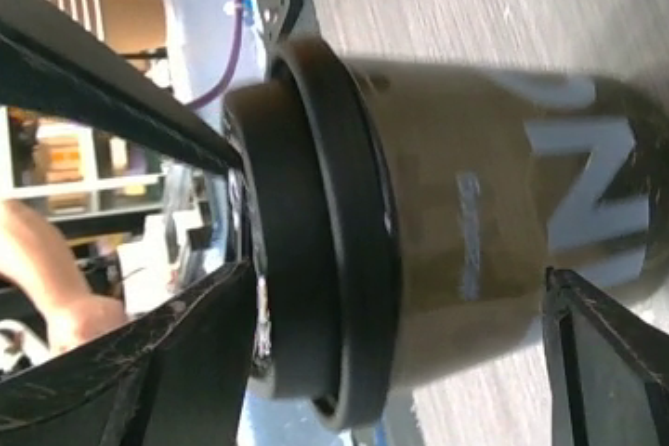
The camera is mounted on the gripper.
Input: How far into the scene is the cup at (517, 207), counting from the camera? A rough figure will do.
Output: ~15 centimetres
